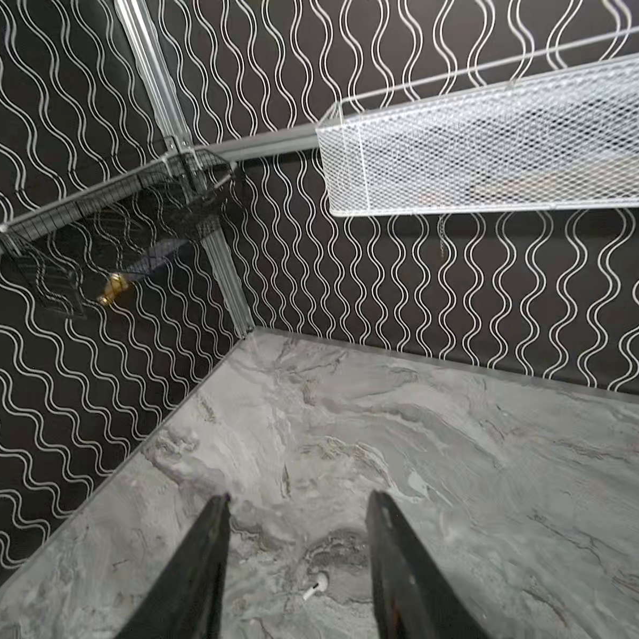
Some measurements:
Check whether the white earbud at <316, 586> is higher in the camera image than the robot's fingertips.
No.
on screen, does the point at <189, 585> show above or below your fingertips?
In the image, the point at <189, 585> is below the fingertips.
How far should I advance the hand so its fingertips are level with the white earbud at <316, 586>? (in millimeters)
About 166 mm along the axis.
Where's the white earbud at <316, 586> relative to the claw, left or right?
Should be right.
